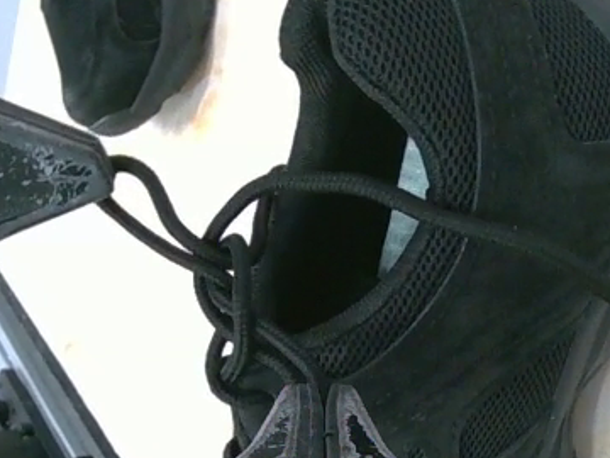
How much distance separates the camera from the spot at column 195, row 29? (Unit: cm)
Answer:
The camera sees the spot at column 195, row 29 at a depth of 40.3 cm.
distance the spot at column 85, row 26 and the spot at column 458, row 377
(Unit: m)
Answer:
The spot at column 458, row 377 lies at a distance from the spot at column 85, row 26 of about 0.301 m.
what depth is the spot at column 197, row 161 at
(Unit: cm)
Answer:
The z-distance from the camera to the spot at column 197, row 161 is 41.2 cm.
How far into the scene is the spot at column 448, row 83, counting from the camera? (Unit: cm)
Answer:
The distance from the camera to the spot at column 448, row 83 is 14.4 cm.
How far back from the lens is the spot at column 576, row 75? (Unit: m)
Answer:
From where the picture was taken, the spot at column 576, row 75 is about 0.153 m away.
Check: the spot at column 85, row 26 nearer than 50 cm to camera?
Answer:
yep
